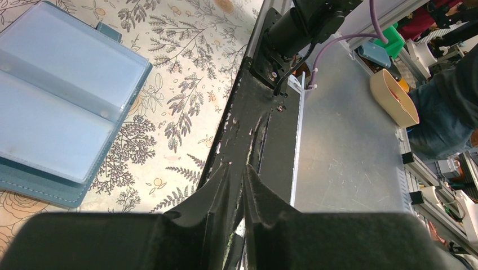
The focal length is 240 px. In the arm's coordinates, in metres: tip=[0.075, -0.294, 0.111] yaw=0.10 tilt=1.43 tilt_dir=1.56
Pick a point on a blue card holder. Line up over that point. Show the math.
Blue card holder: at (70, 89)
Where the gripper would land: (171, 202)
Offset right in the picture ≈ -0.103 m
Offset up in the picture ≈ 0.072 m
Picture right, in the arm's axes = (cos(yaw), sin(yaw)) = (cos(0.10), sin(0.10)) = (0.995, 0.100)
Picture up, in the arm's axes = (-sin(yaw), cos(yaw)) = (-0.100, 0.995)
Move = offset right × picture right + offset up × picture up = -0.103 × (0.995, 0.100) + 0.072 × (-0.100, 0.995) = (-0.110, 0.061) m
Goal = tip + move = (0.075, -0.294) + (-0.110, 0.061) = (-0.035, -0.233) m
Distance to move = √((-0.110)² + 0.061²) = 0.126 m
Lined up to begin with (within 0.02 m)? 0.126 ≥ 0.02, so no
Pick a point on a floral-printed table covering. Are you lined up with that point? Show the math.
Floral-printed table covering: at (190, 34)
Where the gripper would land: (171, 202)
Offset right in the picture ≈ -0.010 m (measured parallel to the ground, though from here the point appears right of the landing spot)
Offset up in the picture ≈ 0.219 m
Picture right, in the arm's axes = (cos(yaw), sin(yaw)) = (cos(0.10), sin(0.10)) = (0.995, 0.100)
Picture up, in the arm's axes = (-sin(yaw), cos(yaw)) = (-0.100, 0.995)
Move = offset right × picture right + offset up × picture up = -0.010 × (0.995, 0.100) + 0.219 × (-0.100, 0.995) = (-0.032, 0.217) m
Goal = tip + move = (0.075, -0.294) + (-0.032, 0.217) = (0.043, -0.077) m
Distance to move = √((-0.032)² + 0.217²) = 0.219 m
Lined up (within 0.02 m)? 0.219 ≥ 0.02, so no
